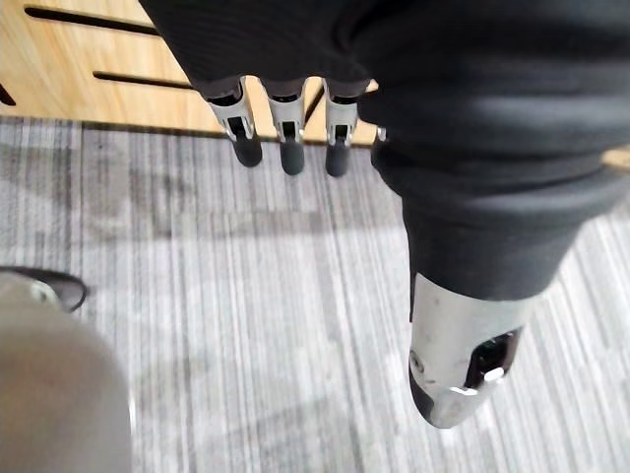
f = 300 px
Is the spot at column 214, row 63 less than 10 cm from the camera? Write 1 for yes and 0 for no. 1
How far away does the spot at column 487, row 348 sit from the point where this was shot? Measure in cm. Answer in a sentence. The spot at column 487, row 348 has a depth from the camera of 8.5 cm.
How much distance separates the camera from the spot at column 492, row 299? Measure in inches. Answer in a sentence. The range from the camera to the spot at column 492, row 299 is 2.9 in.
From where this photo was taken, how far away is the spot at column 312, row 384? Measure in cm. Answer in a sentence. Measured from the camera, the spot at column 312, row 384 is 53.8 cm away.
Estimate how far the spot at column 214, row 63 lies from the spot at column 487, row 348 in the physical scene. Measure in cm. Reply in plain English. Straight-line distance, the spot at column 487, row 348 to the spot at column 214, row 63: 10.9 cm.
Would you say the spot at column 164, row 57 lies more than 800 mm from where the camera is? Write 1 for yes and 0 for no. 0
